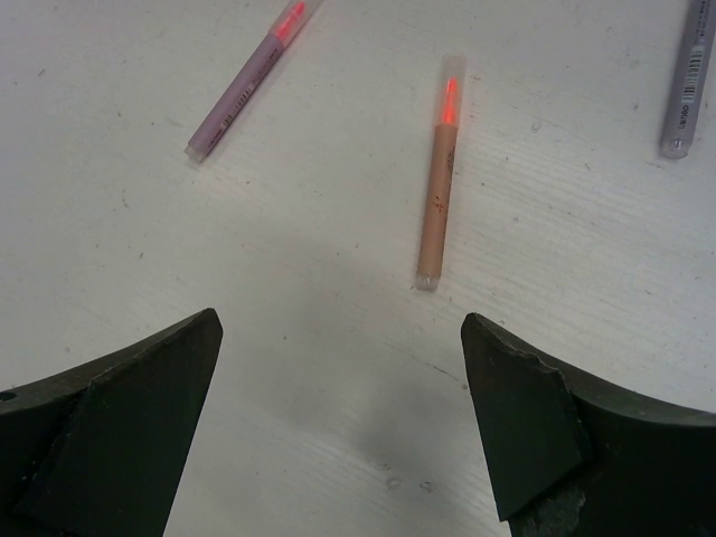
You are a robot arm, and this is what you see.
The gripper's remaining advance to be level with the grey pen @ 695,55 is 12.4 cm.
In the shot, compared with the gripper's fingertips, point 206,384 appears lower.
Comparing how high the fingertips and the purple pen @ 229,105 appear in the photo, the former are lower.
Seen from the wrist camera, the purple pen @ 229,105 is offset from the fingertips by 6.5 cm left.
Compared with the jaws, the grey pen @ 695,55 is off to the right.
